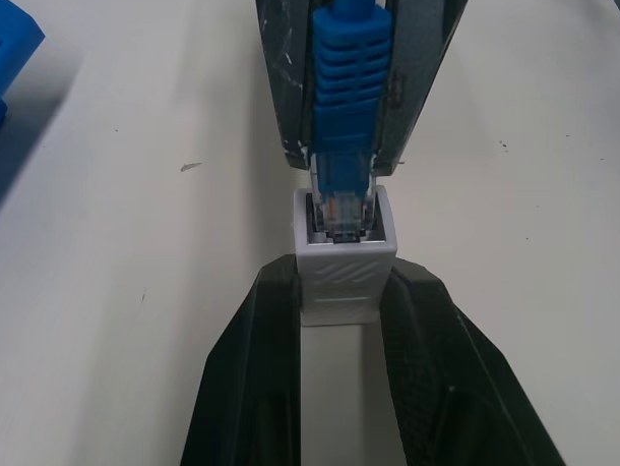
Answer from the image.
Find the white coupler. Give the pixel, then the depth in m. (344, 271), 0.083 m
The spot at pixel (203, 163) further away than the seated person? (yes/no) The camera can't see the seated person from here.
